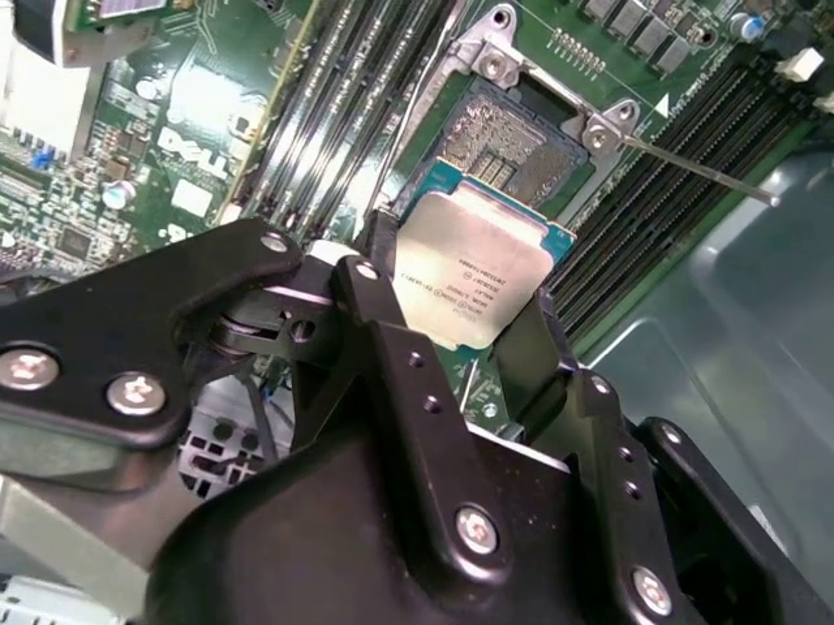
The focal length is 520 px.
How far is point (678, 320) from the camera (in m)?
0.21
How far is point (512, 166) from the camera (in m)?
0.19
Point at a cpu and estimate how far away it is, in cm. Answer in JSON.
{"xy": [477, 274], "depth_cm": 14.5}
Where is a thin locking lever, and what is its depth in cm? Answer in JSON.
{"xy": [703, 169], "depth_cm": 19.2}
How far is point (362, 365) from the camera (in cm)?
8.7
